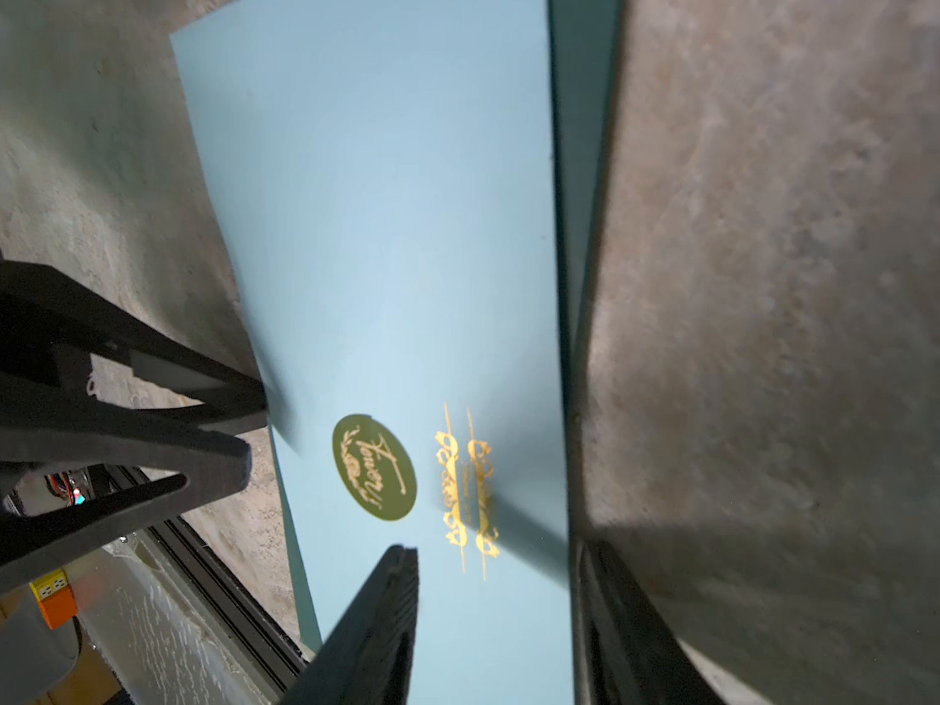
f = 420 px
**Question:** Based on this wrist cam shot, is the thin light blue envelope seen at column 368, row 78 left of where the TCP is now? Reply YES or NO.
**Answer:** YES

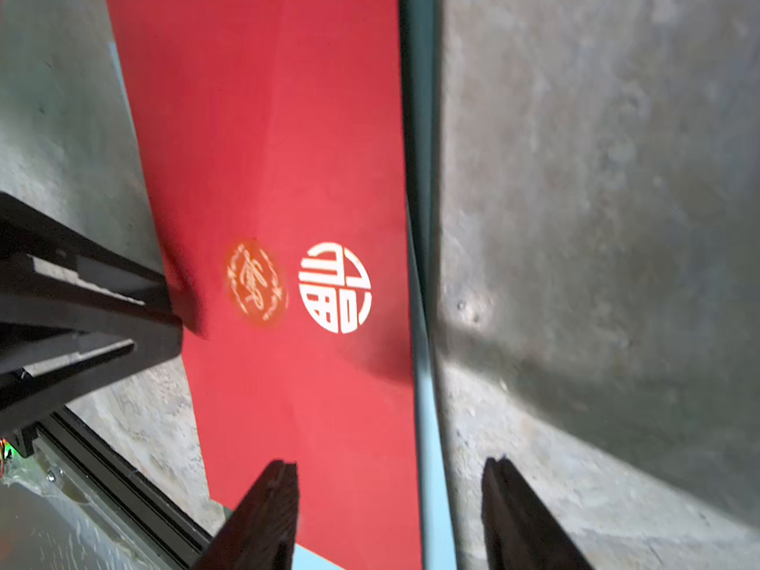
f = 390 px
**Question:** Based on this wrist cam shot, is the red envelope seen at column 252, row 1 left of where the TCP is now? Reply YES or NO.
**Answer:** YES

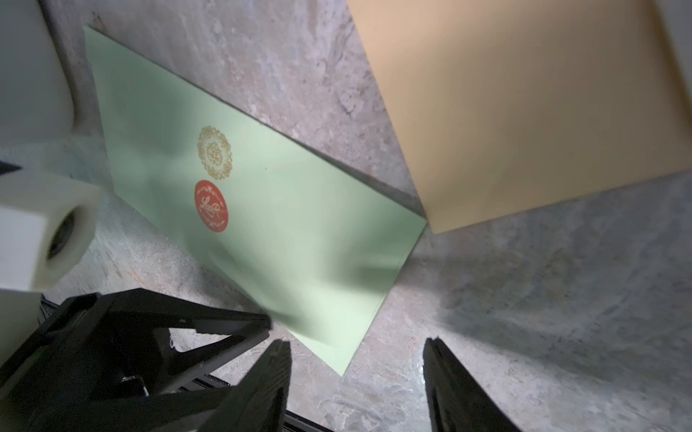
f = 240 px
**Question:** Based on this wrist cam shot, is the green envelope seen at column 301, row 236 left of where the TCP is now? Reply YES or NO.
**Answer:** YES

